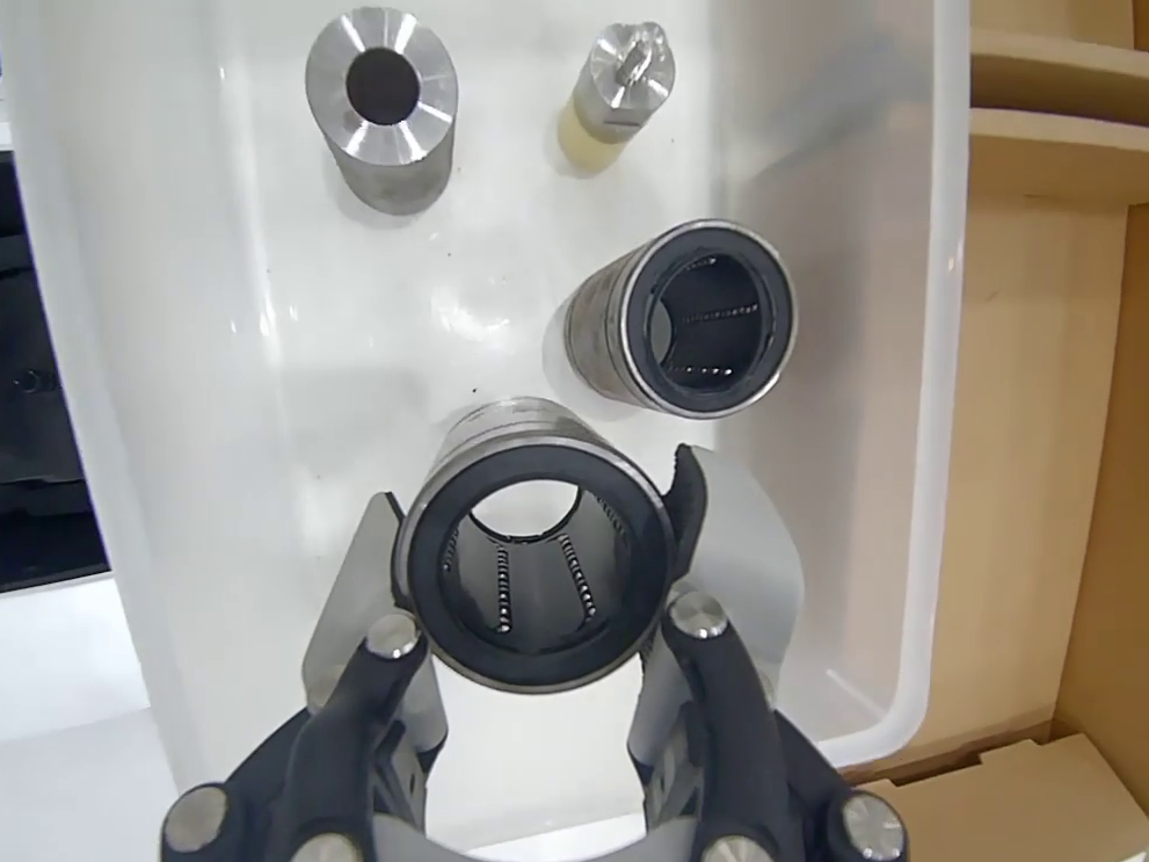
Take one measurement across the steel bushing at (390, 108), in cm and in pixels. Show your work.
Real size ≈ 3.8 cm
Opposite edges: (325, 140), (456, 76)
Size in pixels = √((456 − 325)² + (140 − 76)²) = 146 px
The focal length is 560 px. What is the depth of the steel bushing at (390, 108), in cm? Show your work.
Distance = focal length × real size ÷ size in pixels = 560 × 3.8 ÷ 146 = 14.6 cm
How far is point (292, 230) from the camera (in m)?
0.187
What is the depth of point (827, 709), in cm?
17.5
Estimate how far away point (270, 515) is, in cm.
20.3
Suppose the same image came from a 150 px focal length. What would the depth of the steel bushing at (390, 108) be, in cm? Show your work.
Distance = focal length × real size ÷ size in pixels = 150 × 3.8 ÷ 146 = 3.9 cm
